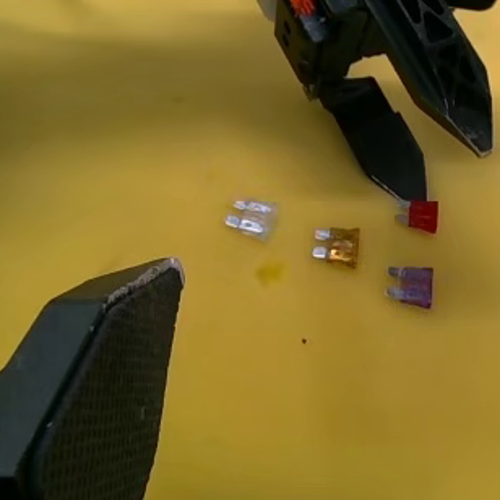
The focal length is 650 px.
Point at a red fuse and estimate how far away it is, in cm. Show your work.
Pixel: (419, 215)
Edges: (396, 217), (437, 217)
Span in the image = 437 − 396 = 41 px
True span ≈ 1.7 cm
Depth = focal length × true span ÷ span in the image = 650 × 1.7 ÷ 41 = 27.0 cm
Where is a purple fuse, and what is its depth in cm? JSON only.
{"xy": [413, 291], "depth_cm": 25.1}
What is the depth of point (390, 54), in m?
0.24
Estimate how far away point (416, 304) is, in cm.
24.9
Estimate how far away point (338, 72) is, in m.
0.28
